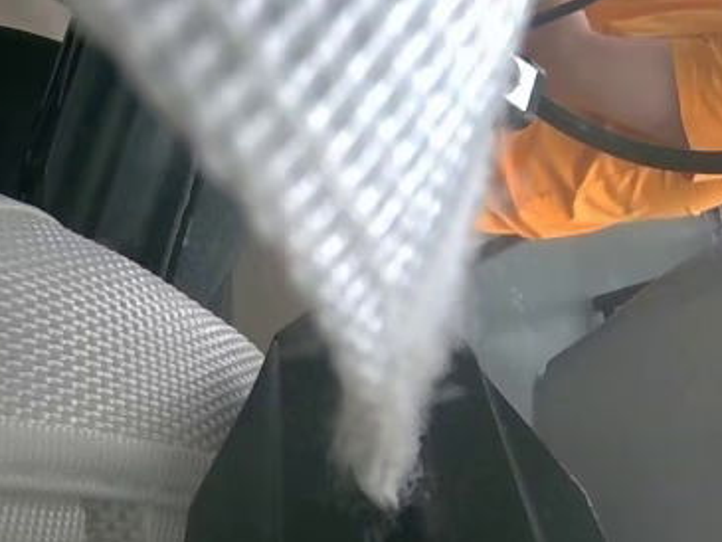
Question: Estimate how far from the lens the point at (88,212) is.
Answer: 10.6 centimeters

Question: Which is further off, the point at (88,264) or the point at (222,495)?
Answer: The point at (88,264)

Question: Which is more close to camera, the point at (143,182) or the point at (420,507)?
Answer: The point at (420,507)

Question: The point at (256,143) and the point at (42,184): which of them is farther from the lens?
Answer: The point at (42,184)

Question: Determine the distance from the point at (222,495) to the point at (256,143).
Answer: 2.9 centimeters

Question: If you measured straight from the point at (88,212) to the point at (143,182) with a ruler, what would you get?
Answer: 0.9 centimeters

